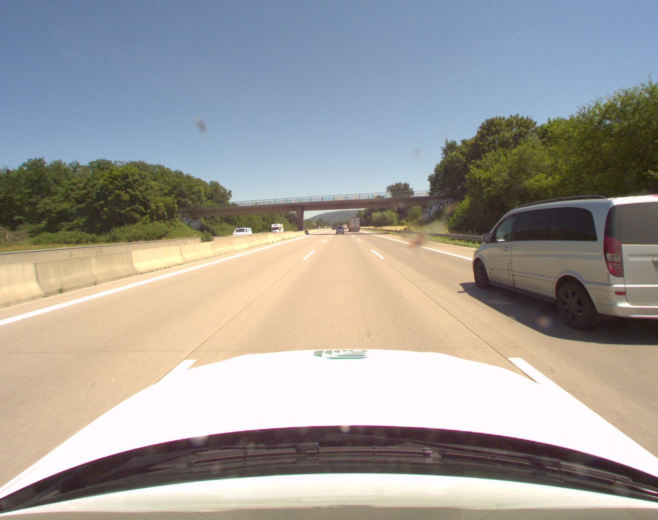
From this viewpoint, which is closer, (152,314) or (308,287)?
(152,314)

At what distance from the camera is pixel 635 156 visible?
15.8 meters

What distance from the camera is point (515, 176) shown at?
24.4 m

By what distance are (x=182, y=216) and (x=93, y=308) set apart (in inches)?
2760

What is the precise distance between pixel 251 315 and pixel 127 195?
7009 cm

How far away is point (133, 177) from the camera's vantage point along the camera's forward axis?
211ft

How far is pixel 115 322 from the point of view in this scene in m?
5.77

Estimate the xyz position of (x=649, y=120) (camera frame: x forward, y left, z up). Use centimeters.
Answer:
(1425, -1458, 624)

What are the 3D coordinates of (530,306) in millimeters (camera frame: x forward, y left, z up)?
(6092, -3654, -809)

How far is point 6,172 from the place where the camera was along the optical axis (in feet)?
228

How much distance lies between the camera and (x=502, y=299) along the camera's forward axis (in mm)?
6691

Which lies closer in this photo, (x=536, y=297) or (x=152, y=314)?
(x=536, y=297)

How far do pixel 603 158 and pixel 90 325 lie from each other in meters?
23.5

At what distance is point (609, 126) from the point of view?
15.6 m

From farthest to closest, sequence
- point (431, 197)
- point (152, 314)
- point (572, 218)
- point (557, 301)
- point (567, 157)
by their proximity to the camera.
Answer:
point (431, 197)
point (567, 157)
point (152, 314)
point (557, 301)
point (572, 218)

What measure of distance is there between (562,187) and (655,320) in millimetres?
22247

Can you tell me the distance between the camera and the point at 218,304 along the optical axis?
6.90 meters

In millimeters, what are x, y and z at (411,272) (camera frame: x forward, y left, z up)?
(10829, -2656, -362)

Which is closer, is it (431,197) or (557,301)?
(557,301)

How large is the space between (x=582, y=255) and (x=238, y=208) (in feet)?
225

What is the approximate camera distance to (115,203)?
6384 cm

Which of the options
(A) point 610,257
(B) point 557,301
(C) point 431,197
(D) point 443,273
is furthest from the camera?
(C) point 431,197

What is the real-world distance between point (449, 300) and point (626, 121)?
1568 cm
